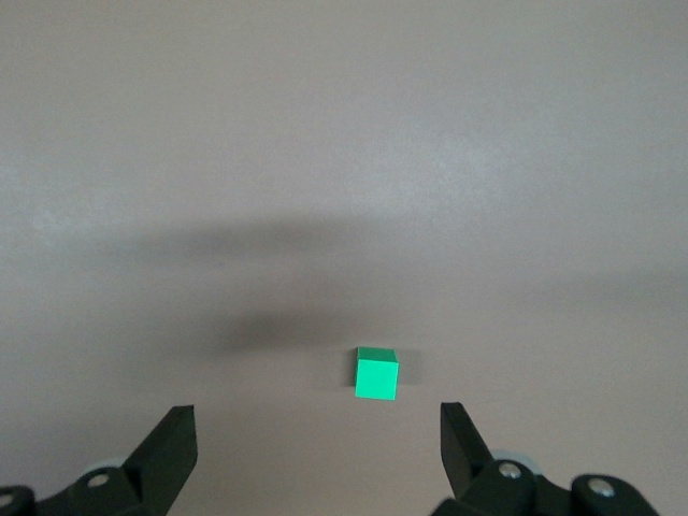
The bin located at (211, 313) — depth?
This photo doesn't show any bin.
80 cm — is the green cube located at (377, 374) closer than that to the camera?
yes
